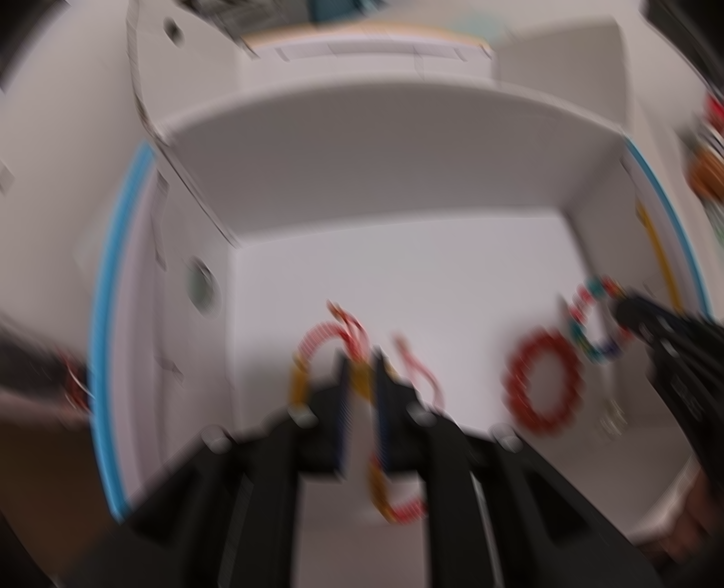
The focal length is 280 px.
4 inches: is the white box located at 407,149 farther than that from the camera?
yes
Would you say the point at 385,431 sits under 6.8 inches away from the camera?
yes
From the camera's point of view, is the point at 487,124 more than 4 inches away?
yes
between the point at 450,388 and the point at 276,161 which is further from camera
the point at 450,388
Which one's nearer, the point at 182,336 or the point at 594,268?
the point at 182,336
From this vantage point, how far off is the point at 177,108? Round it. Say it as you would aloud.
five inches
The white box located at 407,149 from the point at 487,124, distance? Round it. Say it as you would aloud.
two inches
